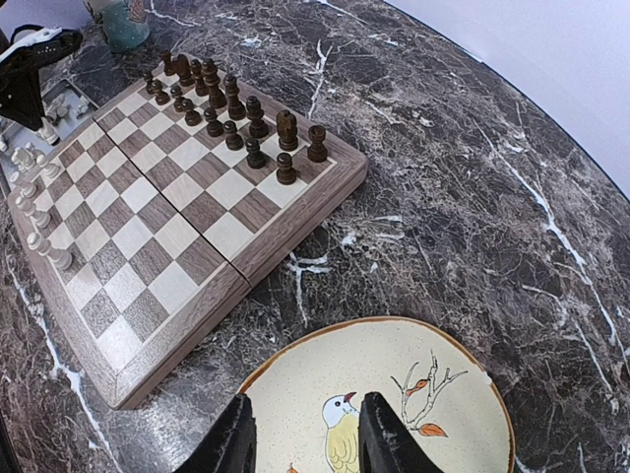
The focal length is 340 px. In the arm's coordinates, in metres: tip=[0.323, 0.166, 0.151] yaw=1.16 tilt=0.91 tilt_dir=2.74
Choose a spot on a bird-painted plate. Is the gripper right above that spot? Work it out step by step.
Bird-painted plate: at (443, 366)
Where the gripper would land: (310, 401)
Offset right in the image ≈ 0.093 m
Offset up in the image ≈ 0.019 m
Image right, in the arm's axes = (cos(yaw), sin(yaw)) = (cos(1.16), sin(1.16)) = (0.399, 0.917)
Image up, in the arm's axes = (-sin(yaw), cos(yaw)) = (-0.917, 0.399)
Move = offset right * image right + offset up * image up = 0.093 * (0.399, 0.917) + 0.019 * (-0.917, 0.399) = (0.020, 0.093) m
New position = tip + move = (0.323, 0.166) + (0.020, 0.093) = (0.343, 0.259) m
Length of the move = sqrt(0.020^2 + 0.093^2) = 0.095 m
Lined up (within 0.02 m)? 0.095 >= 0.02, so no
